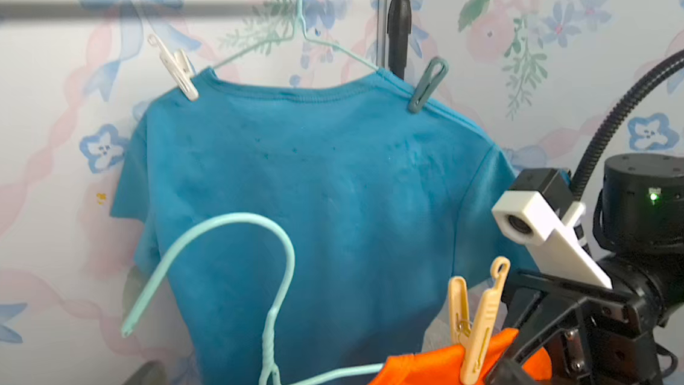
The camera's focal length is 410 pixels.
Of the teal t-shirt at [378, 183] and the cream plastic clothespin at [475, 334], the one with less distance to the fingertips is the cream plastic clothespin.
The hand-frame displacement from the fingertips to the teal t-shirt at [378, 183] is 5.0 cm to the right, 14.2 cm down and 30.8 cm forward.
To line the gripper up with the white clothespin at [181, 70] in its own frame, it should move 16.9 cm to the left and 4.6 cm down.
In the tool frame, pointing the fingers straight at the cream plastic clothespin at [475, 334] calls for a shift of 8.4 cm to the right and 11.3 cm down.
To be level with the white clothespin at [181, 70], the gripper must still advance 37.8 cm.
